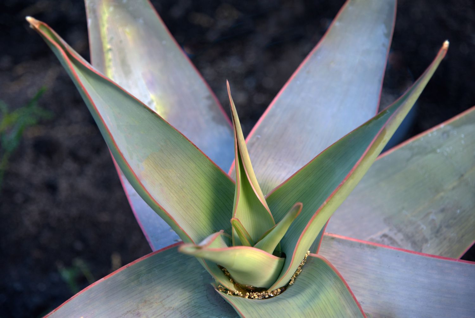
> How far is the central leaf spike from where the picture was taken (m)?
0.478 m
> For this photo, is point (x=358, y=225) or the pink-edged leaf @ (x=152, y=154) closer to the camera?
The pink-edged leaf @ (x=152, y=154)
> Please tell me the depth of point (x=394, y=272) as seen from the camera. Measure in m.
0.537 m
> how far point (x=116, y=25) from the central leaf spike @ (x=246, y=190)
Measure in m.
0.310 m
> What distance is there between point (x=394, y=272) and the pink-edged leaf @ (x=152, y=154) (m)?
0.276 m
